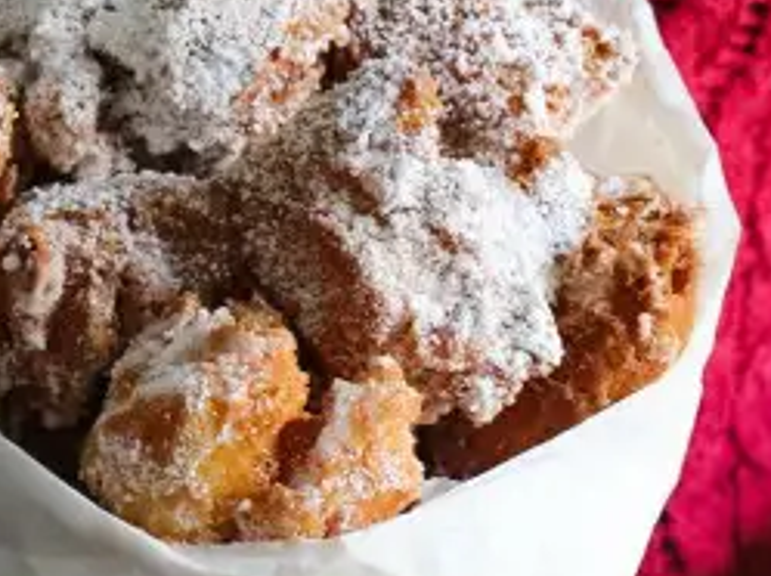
The distance between the camera and the fried dough ball at pixel (171, 48) comes out to 51.8 cm.
Point (645, 258) sits 52.0 cm from the camera.
The estimated distance from the fried dough ball at pixel (171, 48) to point (304, 181) is 3.0 cm.
The distance between the camera and point (277, 329) comes out to 50.6 cm.
The distance between the lens and point (304, 181) is 51.7 cm.
Along the camera's viewing axis, point (348, 1) is 53.9 cm out.
